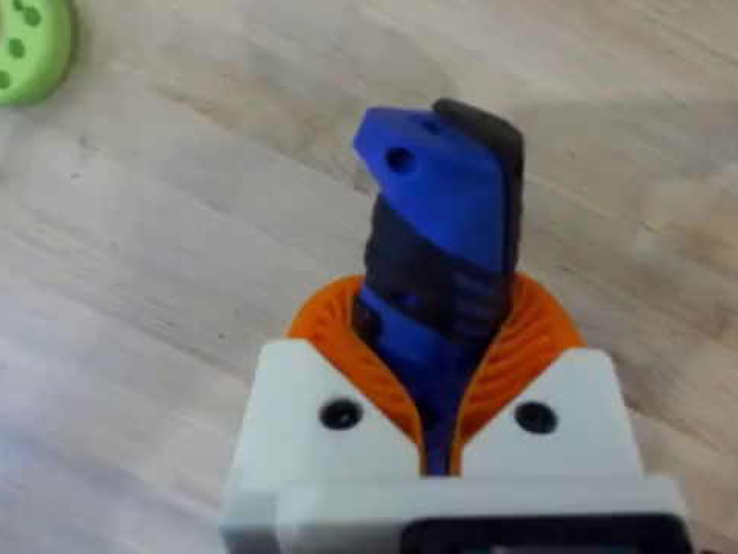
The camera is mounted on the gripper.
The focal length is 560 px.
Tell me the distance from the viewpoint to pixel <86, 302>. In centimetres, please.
About 36.1 centimetres.
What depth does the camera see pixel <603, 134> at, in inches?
About 11.6 inches.
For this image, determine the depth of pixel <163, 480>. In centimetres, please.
About 37.9 centimetres.
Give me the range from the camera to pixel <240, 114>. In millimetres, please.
About 323 millimetres.
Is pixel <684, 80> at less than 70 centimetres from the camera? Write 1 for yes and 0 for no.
1
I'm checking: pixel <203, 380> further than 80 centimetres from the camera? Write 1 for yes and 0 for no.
0
